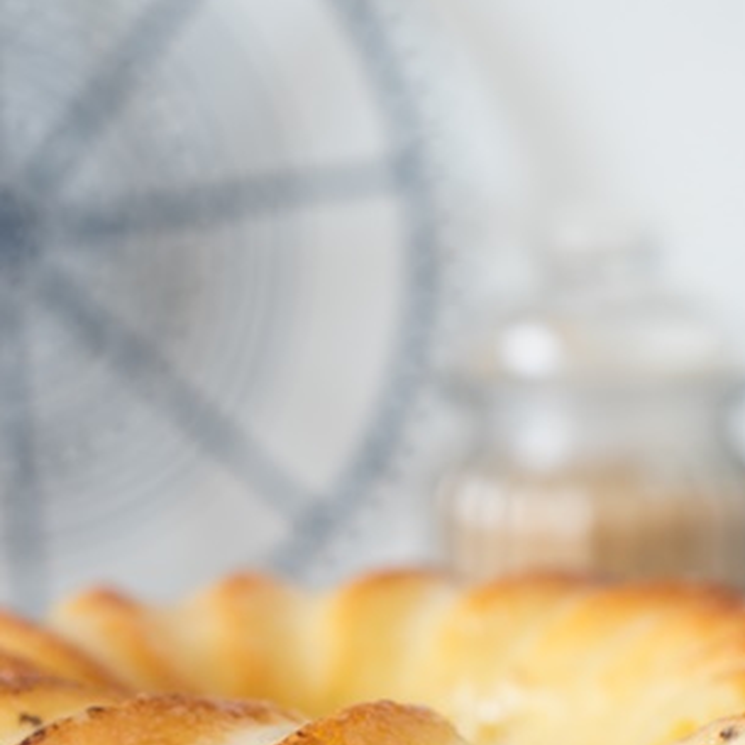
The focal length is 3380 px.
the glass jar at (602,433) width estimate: 3in
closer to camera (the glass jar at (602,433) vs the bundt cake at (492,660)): The bundt cake
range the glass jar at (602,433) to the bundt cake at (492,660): 7in
